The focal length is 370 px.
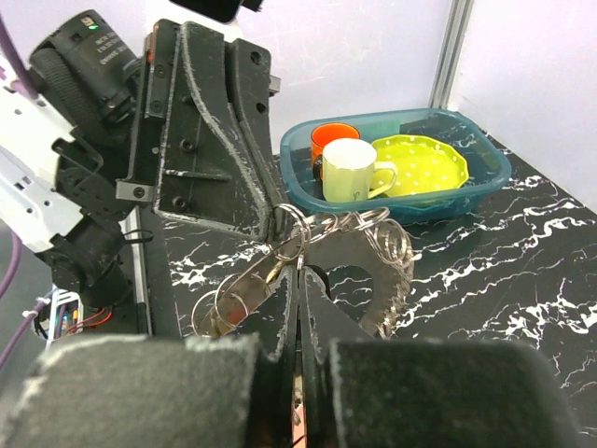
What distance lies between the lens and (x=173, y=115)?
185 millimetres

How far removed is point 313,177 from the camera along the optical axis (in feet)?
2.262

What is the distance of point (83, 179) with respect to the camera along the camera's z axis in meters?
0.284

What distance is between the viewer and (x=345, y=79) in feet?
2.531

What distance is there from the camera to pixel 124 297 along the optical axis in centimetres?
51.6

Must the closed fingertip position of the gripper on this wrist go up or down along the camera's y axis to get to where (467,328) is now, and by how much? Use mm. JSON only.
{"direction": "down", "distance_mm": 113}

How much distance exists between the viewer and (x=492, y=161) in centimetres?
61.4

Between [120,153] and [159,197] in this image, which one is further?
[120,153]

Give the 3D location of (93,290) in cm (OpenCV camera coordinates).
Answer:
(-27.1, 8.1, 47.1)

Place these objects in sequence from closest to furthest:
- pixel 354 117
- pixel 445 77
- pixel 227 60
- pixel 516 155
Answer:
pixel 227 60
pixel 354 117
pixel 516 155
pixel 445 77

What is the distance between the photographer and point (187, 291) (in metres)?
0.536

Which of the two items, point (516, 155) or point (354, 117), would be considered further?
point (516, 155)

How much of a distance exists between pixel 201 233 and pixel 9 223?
26.8cm

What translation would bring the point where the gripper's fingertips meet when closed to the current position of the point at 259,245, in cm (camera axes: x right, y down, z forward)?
(-6.7, 1.0, 44.4)

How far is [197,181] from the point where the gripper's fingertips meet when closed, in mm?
78

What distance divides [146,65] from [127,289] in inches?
16.13

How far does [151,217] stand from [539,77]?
740 mm

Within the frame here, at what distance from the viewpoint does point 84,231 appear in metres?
0.426

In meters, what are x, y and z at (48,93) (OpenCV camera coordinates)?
(-0.165, -0.088, 0.236)

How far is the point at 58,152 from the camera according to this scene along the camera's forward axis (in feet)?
0.909

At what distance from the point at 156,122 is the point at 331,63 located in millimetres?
628

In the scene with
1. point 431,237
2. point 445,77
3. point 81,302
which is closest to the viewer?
point 81,302

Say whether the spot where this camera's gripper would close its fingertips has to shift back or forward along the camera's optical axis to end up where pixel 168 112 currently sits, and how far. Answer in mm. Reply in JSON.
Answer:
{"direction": "forward", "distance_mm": 37}

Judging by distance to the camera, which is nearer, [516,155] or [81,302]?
[81,302]

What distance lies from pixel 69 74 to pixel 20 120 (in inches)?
3.42

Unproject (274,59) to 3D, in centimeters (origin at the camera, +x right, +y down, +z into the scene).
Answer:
(-5.2, -32.0, 69.1)

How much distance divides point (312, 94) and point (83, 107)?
0.593m
